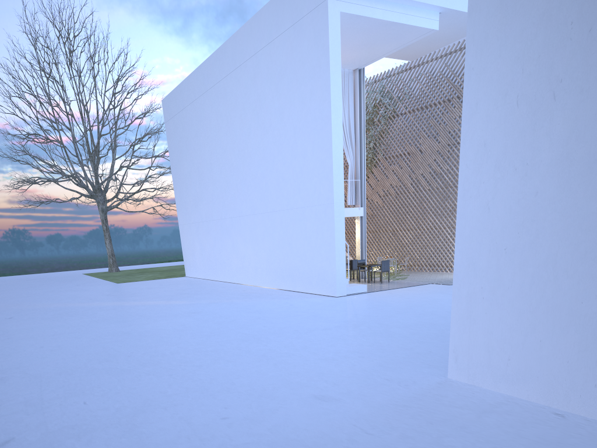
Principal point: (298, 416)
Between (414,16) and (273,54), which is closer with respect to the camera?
(414,16)

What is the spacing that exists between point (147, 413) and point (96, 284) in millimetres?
11553

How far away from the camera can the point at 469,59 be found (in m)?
2.67

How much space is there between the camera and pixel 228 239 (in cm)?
1077

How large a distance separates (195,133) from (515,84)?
10358mm

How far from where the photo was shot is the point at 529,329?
2.74 meters

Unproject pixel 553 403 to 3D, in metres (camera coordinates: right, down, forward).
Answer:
(1.45, -0.08, 2.72)

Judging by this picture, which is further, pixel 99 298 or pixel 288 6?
pixel 99 298

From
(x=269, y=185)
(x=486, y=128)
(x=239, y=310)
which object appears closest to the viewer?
(x=486, y=128)

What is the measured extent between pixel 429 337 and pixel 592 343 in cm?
219

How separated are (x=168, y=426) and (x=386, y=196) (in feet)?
33.8

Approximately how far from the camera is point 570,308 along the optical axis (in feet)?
8.24

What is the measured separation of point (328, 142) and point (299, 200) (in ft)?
3.72

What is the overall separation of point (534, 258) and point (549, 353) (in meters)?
0.53

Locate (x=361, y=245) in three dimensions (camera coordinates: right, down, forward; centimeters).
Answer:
(130, -356, 996)

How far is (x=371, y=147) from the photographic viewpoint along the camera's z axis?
11132mm

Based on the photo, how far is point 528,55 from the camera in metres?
2.40

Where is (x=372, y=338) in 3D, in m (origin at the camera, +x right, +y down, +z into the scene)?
(0.72, -0.77, 4.70)

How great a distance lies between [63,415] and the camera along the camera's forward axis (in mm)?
3116

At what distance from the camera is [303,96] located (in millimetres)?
7238

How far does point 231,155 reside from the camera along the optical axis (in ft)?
31.8

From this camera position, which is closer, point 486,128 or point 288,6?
point 486,128

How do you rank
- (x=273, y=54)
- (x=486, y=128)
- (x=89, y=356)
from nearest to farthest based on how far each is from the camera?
1. (x=486, y=128)
2. (x=89, y=356)
3. (x=273, y=54)
